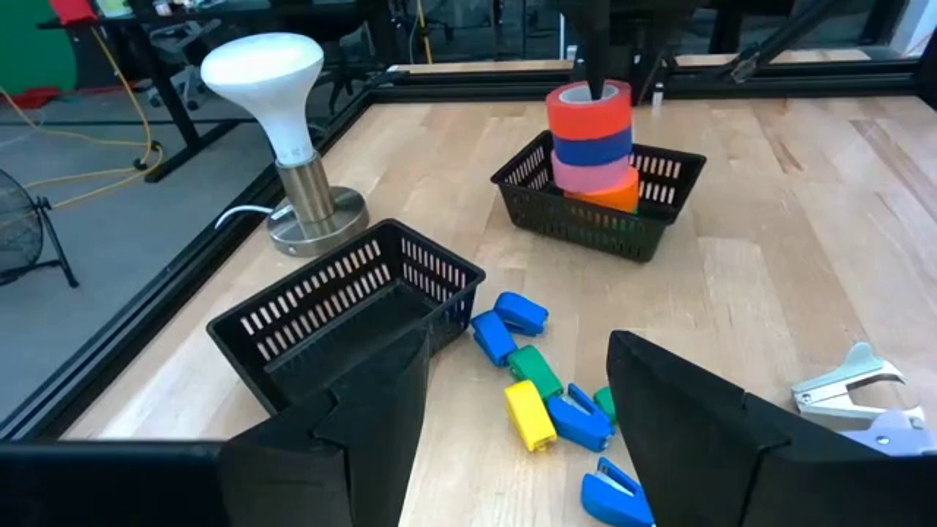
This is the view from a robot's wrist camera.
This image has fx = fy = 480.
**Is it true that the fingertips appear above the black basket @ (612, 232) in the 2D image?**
no

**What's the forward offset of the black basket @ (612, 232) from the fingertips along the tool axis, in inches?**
about 11.0 in

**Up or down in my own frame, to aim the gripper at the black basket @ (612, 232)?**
down

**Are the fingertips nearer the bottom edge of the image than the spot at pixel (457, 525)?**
no

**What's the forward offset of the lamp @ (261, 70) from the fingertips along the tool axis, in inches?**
about 11.6 in

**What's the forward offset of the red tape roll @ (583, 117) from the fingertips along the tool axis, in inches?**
about 10.7 in

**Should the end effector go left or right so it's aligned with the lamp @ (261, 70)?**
left

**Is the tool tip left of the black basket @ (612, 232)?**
yes

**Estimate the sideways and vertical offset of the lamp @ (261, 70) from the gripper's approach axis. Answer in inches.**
6.8 in to the left, then 3.0 in up

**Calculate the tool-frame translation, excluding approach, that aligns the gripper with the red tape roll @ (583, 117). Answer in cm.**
7.1 cm to the right, then 4.1 cm up

